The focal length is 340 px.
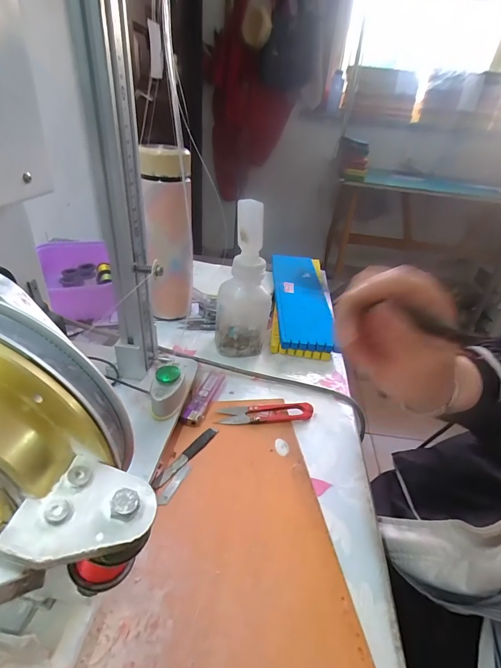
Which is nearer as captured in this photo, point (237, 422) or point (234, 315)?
point (237, 422)

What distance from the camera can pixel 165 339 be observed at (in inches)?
18.18

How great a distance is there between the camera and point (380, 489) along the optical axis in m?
0.450

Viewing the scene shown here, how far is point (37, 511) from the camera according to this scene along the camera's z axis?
0.368ft

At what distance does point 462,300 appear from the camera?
1927 mm

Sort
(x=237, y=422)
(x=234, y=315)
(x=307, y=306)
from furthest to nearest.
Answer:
(x=307, y=306) > (x=234, y=315) > (x=237, y=422)

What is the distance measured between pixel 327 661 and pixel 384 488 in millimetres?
276

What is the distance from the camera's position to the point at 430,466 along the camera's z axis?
1.401 feet

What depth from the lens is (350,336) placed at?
0.720 feet

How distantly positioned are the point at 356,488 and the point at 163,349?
0.252 m

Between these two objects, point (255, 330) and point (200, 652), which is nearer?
point (200, 652)

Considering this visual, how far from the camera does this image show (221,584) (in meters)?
0.231

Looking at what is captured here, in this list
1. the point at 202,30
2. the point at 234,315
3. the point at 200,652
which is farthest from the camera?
the point at 202,30

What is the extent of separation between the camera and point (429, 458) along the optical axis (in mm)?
433

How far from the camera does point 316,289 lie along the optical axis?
0.590 m

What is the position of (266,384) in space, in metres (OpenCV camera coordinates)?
(0.019, 0.060, 0.404)

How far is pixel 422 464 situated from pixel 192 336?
0.341 meters

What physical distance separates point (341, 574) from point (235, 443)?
134 millimetres

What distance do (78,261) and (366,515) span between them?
21.82 inches

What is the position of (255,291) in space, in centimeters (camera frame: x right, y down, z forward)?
(0.6, -5.1, 40.9)

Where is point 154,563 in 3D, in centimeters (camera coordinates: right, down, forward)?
(-6.7, 15.9, 23.7)

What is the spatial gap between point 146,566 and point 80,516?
155 millimetres
